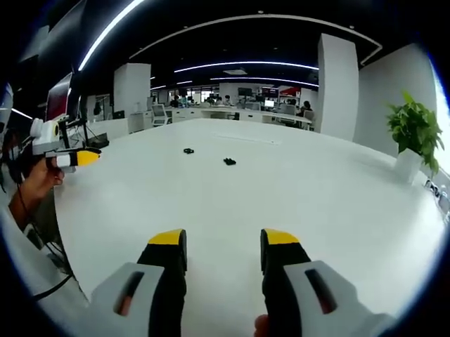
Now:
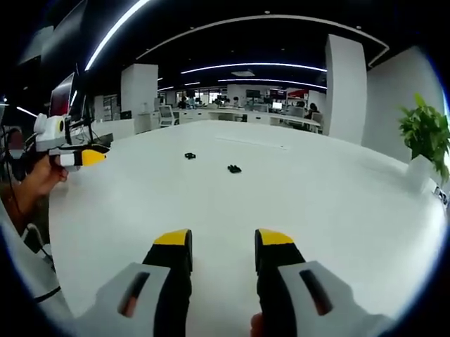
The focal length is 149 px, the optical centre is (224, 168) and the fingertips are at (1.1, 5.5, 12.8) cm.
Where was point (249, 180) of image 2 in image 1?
[245, 175]
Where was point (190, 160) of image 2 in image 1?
[188, 155]
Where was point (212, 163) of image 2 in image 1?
[209, 159]
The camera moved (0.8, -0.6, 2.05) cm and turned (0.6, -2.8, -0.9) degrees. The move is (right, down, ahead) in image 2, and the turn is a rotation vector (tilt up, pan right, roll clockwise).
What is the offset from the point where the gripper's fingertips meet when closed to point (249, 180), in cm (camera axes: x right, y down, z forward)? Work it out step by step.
Match in image 1: (245, 175)
Lens distortion: small
Without the rotation = (245, 175) rotated by (-0.6, 2.8, 0.9) degrees = (252, 177)
Parallax in x = 252 − 249 = 3 px, too small to triangulate
Depth by eye ≈ 26.9 cm
Right of the camera = (x − centre x) × depth / focal length = (249 − 224) × 26.9 / 149 = 4.5 cm
Down from the camera = (y − centre y) × depth / focal length = (180 − 168) × 26.9 / 149 = 2.2 cm
From the fingertips = (right, down, depth) − fingertips = (4.5, 2.2, 26.9) − (1.1, 5.5, 12.8) = (3.4, -3.3, 14.1) cm
Between the fingers? no
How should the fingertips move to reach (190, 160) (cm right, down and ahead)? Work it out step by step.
Match in image 1: (188, 155)
Lens distortion: small
Without the rotation = (188, 155) rotated by (-0.6, 2.8, 0.9) degrees = (196, 156)
Parallax in x = 196 − 190 = 6 px, too small to triangulate
Depth by eye ≈ 35.0 cm
Right of the camera = (x − centre x) × depth / focal length = (190 − 224) × 35.0 / 149 = -8.0 cm
Down from the camera = (y − centre y) × depth / focal length = (160 − 168) × 35.0 / 149 = -1.9 cm
From the fingertips = (right, down, depth) − fingertips = (-8.0, -1.9, 35.0) − (1.1, 5.5, 12.8) = (-9.1, -7.4, 22.2) cm
Between the fingers? no
